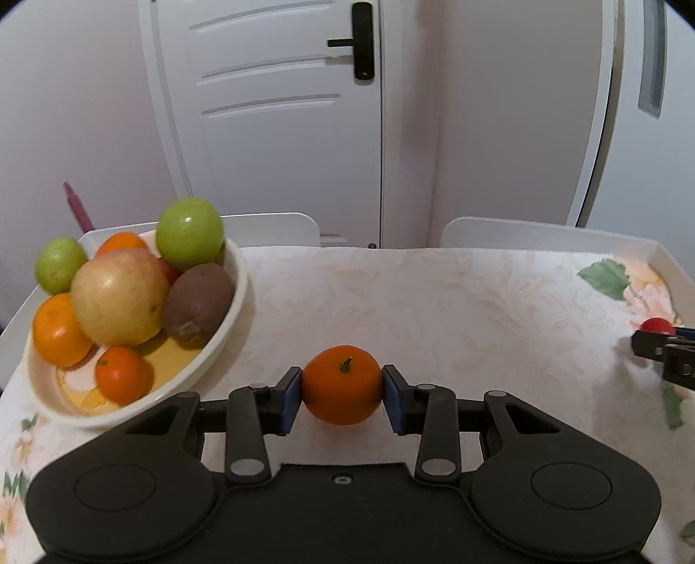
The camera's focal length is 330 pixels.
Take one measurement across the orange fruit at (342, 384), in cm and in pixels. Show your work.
Physical size ≈ 3.6 cm
Opposite edges: (342, 345), (342, 425)
Size in the image = 425 - 345 = 80 px
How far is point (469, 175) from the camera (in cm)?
69.1
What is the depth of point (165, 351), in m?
0.197
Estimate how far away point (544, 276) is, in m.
0.246
